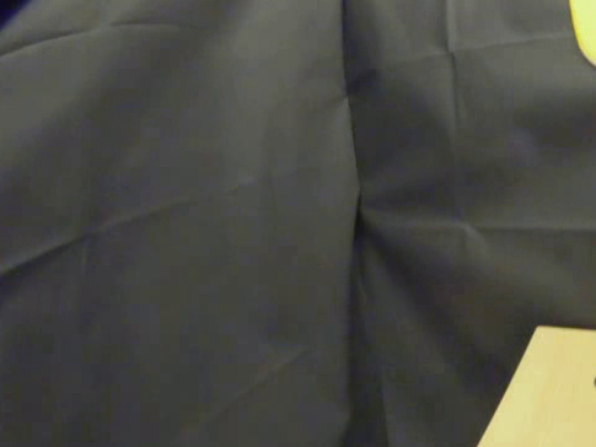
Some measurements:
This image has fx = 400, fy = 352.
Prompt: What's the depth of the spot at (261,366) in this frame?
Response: 74.6 cm

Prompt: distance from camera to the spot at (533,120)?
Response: 61.1 cm

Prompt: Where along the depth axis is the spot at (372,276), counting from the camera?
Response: 97.9 cm

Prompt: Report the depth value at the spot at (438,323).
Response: 86.0 cm

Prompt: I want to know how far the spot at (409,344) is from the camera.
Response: 92.7 cm

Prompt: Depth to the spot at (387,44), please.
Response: 86.1 cm

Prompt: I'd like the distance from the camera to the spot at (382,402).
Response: 95.9 cm

